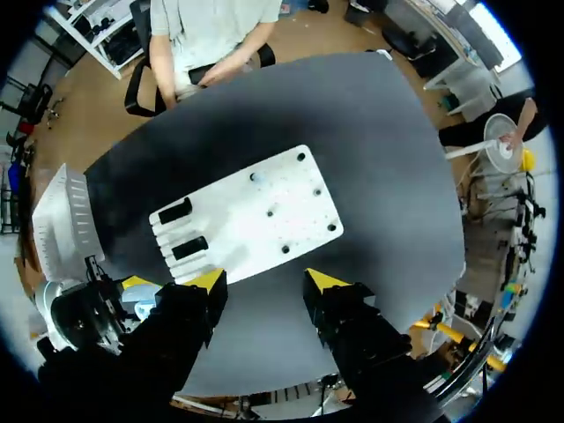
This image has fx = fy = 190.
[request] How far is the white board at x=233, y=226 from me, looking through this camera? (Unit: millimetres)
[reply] 282 mm
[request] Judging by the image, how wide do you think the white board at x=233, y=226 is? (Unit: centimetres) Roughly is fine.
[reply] 16 cm
